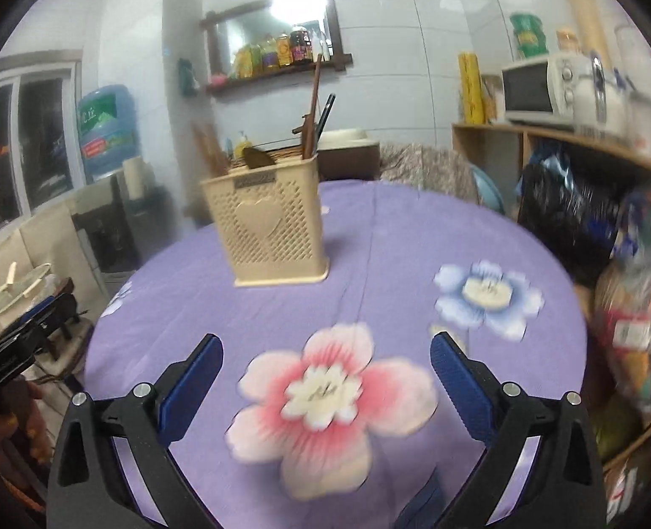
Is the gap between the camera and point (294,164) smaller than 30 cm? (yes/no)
Yes
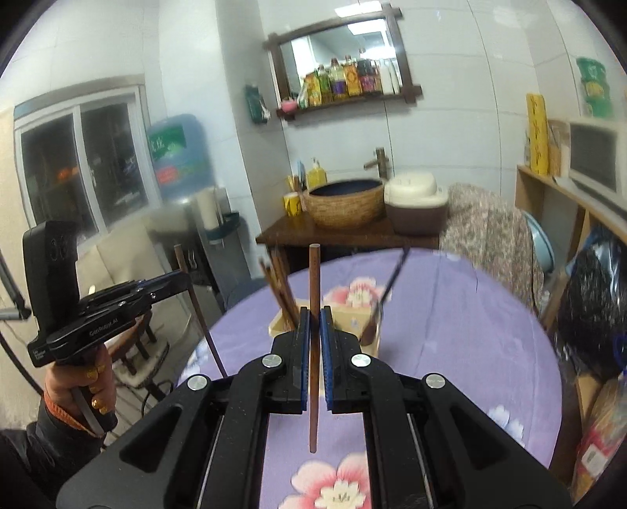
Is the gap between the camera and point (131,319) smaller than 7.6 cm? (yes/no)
No
